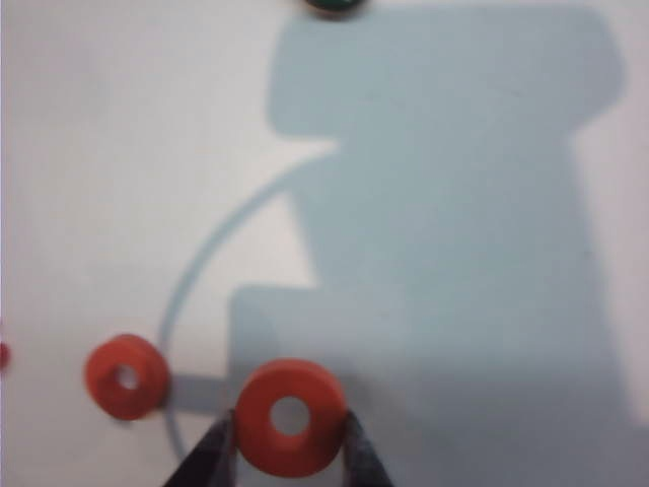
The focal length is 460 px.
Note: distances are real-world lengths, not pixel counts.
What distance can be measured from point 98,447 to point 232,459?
82 mm

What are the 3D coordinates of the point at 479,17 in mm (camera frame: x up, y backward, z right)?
(52, -108, 35)

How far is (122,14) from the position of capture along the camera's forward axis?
123 millimetres

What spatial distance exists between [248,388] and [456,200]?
6.6 centimetres

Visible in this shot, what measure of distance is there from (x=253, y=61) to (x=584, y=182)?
3.40 inches

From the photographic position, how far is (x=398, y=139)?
11.5cm

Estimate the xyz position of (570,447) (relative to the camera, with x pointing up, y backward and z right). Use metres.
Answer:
(-0.053, -0.119, 0.062)

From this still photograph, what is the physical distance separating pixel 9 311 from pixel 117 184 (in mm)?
58

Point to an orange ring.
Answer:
(291, 416)

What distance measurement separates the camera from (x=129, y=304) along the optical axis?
0.14 m

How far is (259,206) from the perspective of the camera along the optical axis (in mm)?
125

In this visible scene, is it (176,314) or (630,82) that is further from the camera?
(176,314)

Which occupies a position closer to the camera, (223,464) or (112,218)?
(223,464)

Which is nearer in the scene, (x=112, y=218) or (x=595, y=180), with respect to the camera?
(x=595, y=180)

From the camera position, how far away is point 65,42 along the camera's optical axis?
0.13 meters

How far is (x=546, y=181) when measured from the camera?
0.11 metres

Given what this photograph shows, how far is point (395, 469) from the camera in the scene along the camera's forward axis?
0.421ft

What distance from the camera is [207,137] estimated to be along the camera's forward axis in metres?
0.12
